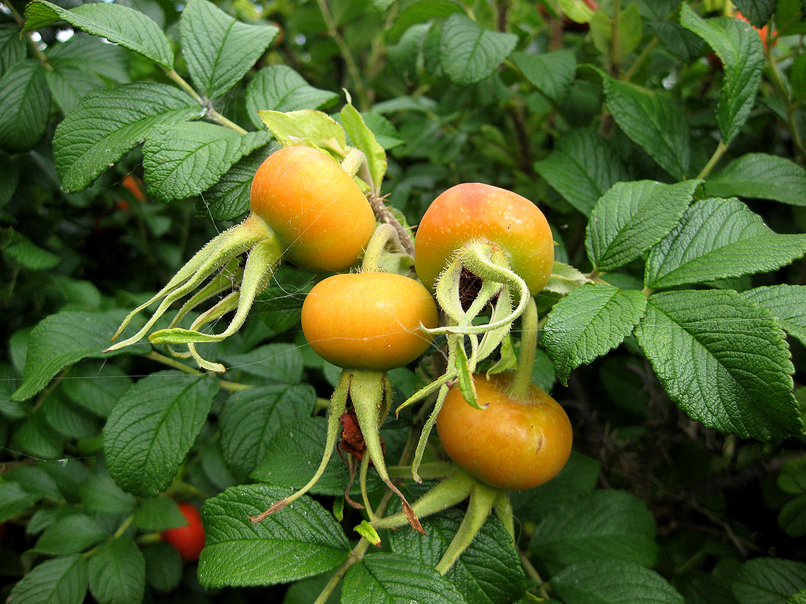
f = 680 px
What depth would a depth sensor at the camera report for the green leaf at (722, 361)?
12.3 centimetres

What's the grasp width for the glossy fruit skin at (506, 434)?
2.6 centimetres

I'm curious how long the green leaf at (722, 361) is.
3.6 centimetres

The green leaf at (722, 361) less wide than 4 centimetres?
yes

